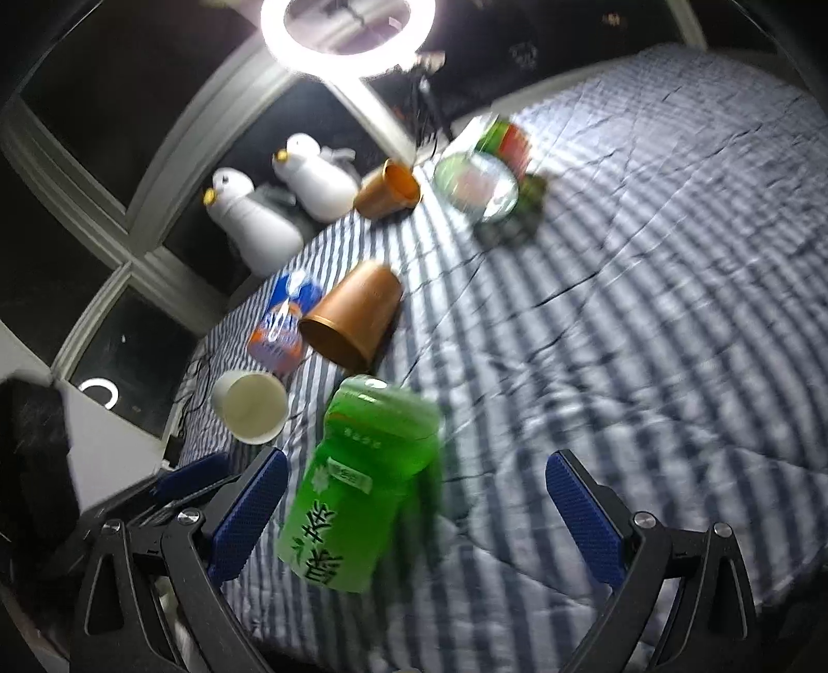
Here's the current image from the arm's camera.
(1) Estimate the offset from the camera to the green plastic bottle in cm, expressed along x right, y down, z forward.
Solution: (-1.7, 3.5, 15.7)
(2) Along the camera axes (x right, y down, z forward), how far is the brown cup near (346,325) from the camera in each direction? Give signed values in cm.
Solution: (-5.3, -2.5, 23.8)
